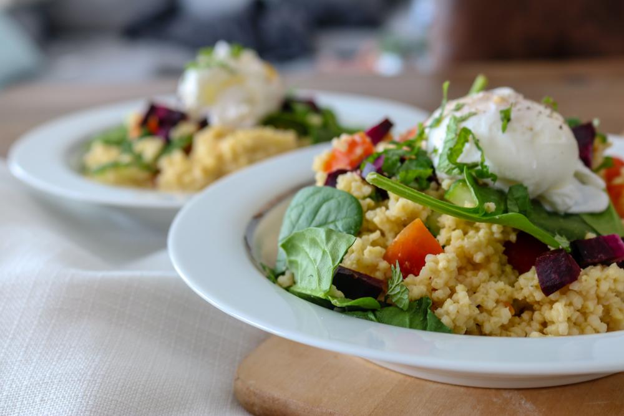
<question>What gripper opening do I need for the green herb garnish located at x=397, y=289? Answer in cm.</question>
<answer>0.8 cm.</answer>
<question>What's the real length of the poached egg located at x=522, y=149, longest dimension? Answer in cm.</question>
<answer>8.2 cm.</answer>
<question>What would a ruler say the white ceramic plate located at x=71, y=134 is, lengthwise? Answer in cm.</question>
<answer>26.6 cm.</answer>
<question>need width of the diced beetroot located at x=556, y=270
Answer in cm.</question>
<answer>1.7 cm.</answer>
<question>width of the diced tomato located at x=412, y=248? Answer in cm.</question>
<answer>1.9 cm.</answer>
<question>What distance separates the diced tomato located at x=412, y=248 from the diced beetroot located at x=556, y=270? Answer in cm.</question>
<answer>5.8 cm.</answer>
